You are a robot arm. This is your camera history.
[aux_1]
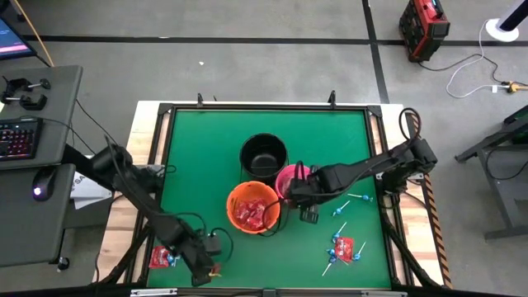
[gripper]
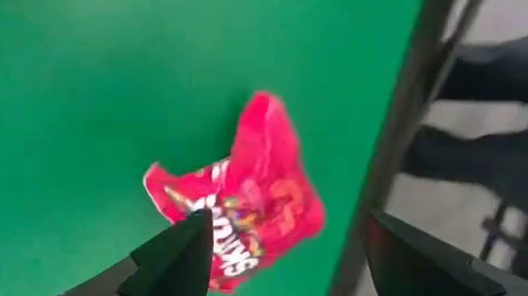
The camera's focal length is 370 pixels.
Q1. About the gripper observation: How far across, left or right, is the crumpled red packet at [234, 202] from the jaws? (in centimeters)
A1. Left by 2.0 centimeters

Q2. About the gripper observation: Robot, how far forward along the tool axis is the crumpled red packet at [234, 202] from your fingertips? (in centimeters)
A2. 3.1 centimeters

